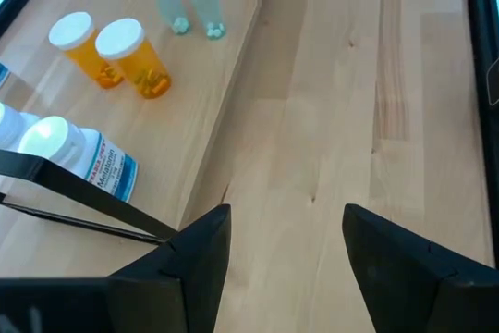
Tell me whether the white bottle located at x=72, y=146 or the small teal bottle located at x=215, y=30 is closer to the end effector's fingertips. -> The white bottle
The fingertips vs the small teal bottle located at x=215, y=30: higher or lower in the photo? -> Lower
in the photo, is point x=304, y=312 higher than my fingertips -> No
